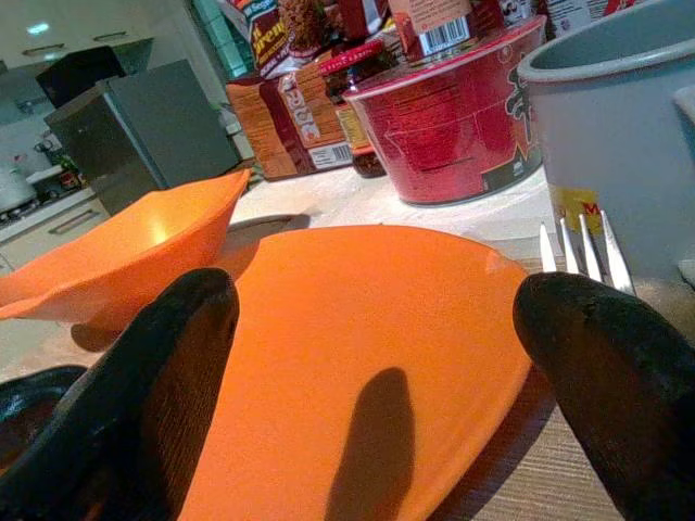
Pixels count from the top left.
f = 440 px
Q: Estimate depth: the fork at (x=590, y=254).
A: It's roughly 141 mm from the lens.
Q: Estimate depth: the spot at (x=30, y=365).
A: It's roughly 298 mm from the lens.
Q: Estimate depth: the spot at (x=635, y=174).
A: It's roughly 123 mm from the lens.
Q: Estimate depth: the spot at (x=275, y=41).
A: It's roughly 430 mm from the lens.
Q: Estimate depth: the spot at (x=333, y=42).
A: It's roughly 415 mm from the lens.
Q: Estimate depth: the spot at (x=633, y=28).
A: It's roughly 159 mm from the lens.
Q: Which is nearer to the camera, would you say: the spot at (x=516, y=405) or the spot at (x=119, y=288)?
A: The spot at (x=516, y=405) is nearer the lens.
